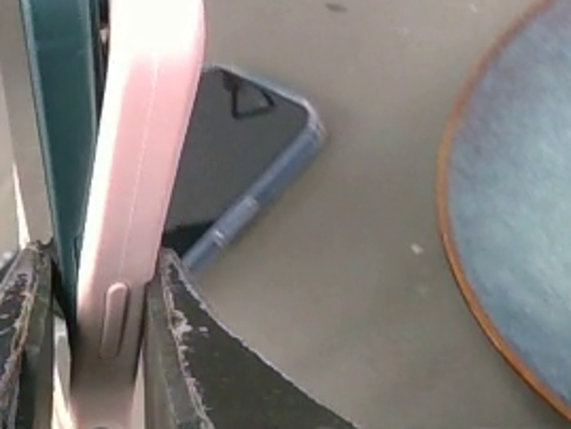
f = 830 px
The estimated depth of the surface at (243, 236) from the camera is 12.6 inches.
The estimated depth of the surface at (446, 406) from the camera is 10.3 inches.
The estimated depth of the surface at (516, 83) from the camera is 11.6 inches.
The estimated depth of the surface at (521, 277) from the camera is 10.1 inches.
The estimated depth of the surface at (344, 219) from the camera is 12.2 inches.
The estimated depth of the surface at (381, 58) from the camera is 13.9 inches.
